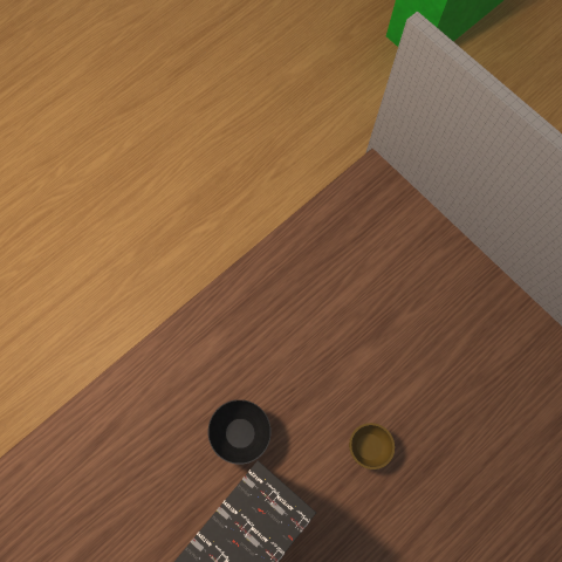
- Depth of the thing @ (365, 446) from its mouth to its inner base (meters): 0.026 metres
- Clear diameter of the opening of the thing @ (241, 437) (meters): 0.096 metres
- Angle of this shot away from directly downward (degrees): 17°
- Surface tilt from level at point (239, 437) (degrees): 0°
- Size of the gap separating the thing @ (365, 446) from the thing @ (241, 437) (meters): 0.125 metres
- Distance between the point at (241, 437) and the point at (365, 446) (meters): 0.200 metres
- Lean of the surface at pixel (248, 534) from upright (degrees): 90°
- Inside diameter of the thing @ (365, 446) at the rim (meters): 0.064 metres
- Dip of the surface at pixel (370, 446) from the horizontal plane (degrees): 0°
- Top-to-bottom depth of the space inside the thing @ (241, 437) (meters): 0.042 metres
